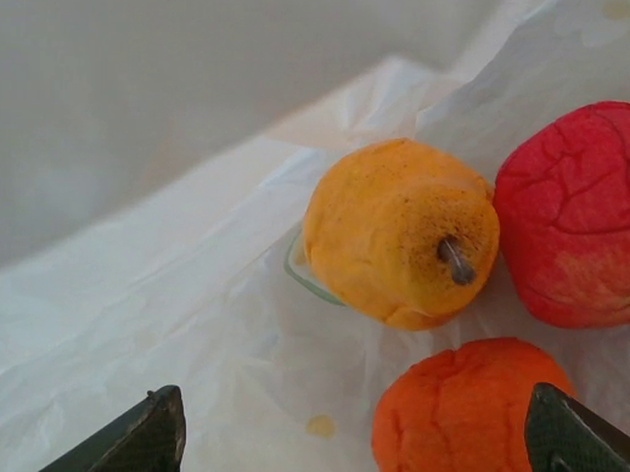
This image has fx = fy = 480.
In the frame, is the red apple to the right or to the left of the orange at (462, 431)?
right

Would the fingers be to the left of the yellow-orange pear in this picture? (Y/N)
Y

Which vertical direction in image space increases the gripper's clearance from the yellow-orange pear?
down

With the orange at (462, 431) as the fixed target, is the red apple moved down or up in the image?
down

i'm wondering: would 4 cm forward take the fingertips past the yellow-orange pear? (Y/N)
N

Will the fingertips go beyond the red apple if the gripper is pushed forward 2 cm? (Y/N)
N

